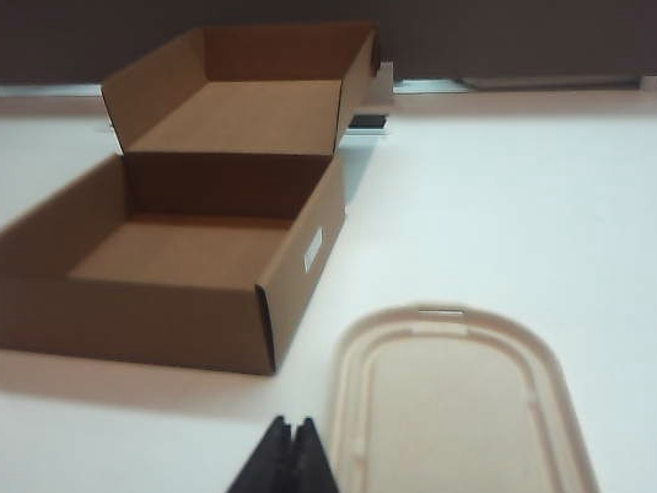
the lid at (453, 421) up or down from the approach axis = down
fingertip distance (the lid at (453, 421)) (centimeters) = 21.6
